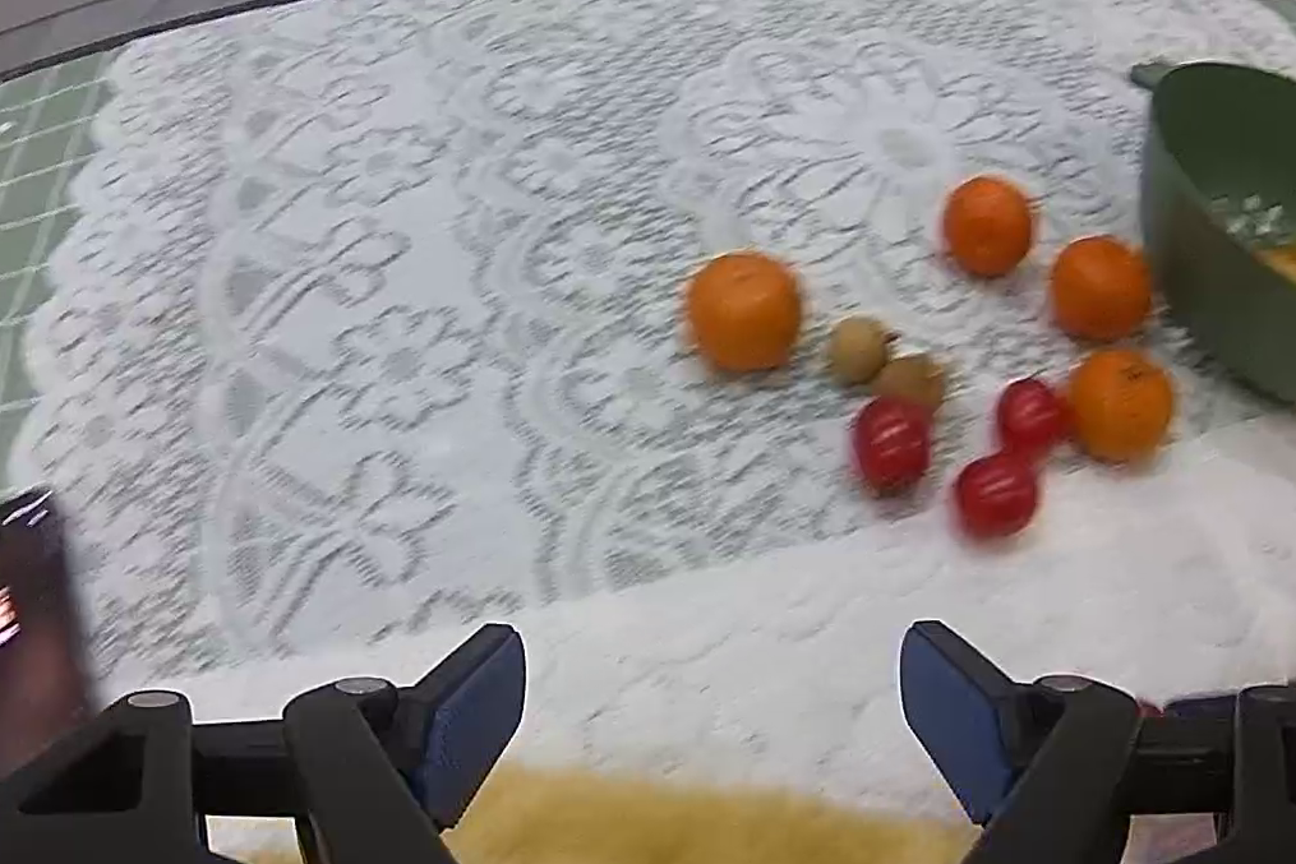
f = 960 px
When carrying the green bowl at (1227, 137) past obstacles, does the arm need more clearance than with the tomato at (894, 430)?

yes

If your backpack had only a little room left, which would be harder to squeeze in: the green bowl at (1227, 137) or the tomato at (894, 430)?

the green bowl

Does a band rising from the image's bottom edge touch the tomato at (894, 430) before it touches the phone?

no

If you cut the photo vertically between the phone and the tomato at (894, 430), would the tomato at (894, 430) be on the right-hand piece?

yes

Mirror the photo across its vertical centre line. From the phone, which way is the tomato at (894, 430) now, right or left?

left

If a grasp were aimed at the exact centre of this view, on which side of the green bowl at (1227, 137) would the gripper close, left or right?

left

